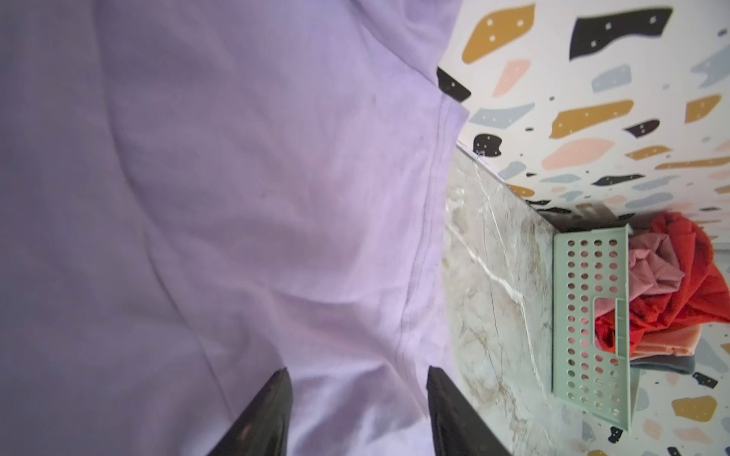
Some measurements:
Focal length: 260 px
Give the lateral move that would center the gripper on the pale green basket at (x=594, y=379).
(1) left by 12.7 inches
(2) right by 12.7 inches
(2) right by 12.7 inches
how far forward must the claw go to be level with the pale green basket
(1) 10.8 inches
(2) 6.6 inches
(2) 6.6 inches
Compute the depth of the cloth at (x=226, y=143) in camera coordinates.
(1) 3.9 inches
(2) 2.4 inches
(1) 3.9 inches
